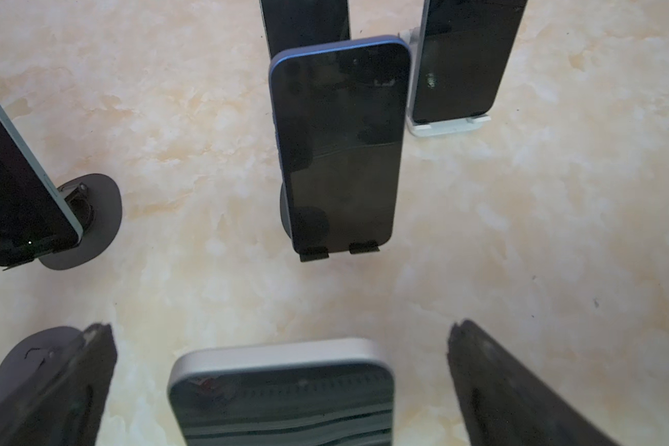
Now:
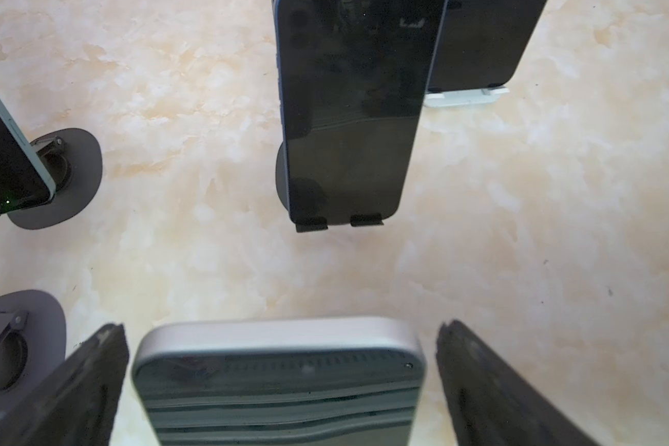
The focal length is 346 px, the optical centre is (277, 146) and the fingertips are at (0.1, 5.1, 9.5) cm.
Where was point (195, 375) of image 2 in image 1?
[214, 402]
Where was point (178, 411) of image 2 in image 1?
[203, 438]
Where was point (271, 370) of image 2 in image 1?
[286, 396]
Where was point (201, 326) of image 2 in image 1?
[216, 352]
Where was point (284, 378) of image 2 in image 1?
[298, 403]
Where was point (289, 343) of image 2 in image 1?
[288, 362]
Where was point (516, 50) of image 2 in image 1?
[494, 81]
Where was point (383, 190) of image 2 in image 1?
[375, 221]
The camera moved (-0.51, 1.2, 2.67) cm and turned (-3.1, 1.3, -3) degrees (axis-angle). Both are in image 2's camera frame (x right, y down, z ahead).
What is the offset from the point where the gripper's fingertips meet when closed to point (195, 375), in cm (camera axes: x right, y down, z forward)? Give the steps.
Match in image 1: (214, 402)
Lens distortion: small, but non-square pixels can throw off triangulation
Depth ≈ 8.1 cm
Right of the camera ≈ -1.9 cm
Down from the camera ≈ 5.0 cm
Offset = (right, down, depth) - fingertips = (-1.9, 5.0, 8.1) - (0.1, 5.1, 9.5) = (-2.0, -0.1, -1.4) cm
Between the fingers? yes
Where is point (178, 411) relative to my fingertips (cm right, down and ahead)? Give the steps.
Match in image 1: (203, 438)
Lens distortion: small, but non-square pixels can throw off triangulation
Depth ≈ 8.6 cm
Right of the camera ≈ -2.5 cm
Down from the camera ≈ 6.2 cm
Offset = (right, down, depth) - fingertips = (-2.5, 6.2, 8.6) - (0.1, 5.1, 9.5) = (-2.6, 1.1, -0.9) cm
Between the fingers? maybe
